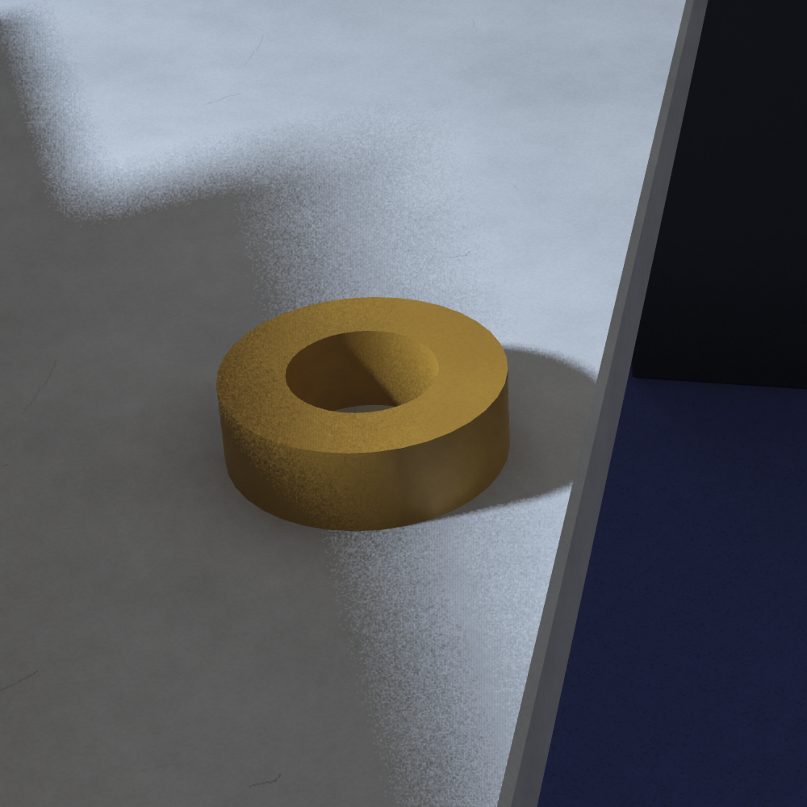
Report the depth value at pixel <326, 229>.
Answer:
Approx. 52.9 centimetres.
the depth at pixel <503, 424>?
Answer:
Approx. 43.4 centimetres.
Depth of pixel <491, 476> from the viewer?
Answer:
Approx. 43.3 centimetres.
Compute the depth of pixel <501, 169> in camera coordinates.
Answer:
Approx. 55.2 centimetres.
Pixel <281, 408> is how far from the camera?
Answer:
Approx. 42.6 centimetres.
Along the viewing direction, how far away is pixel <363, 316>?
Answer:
Approx. 45.5 centimetres.
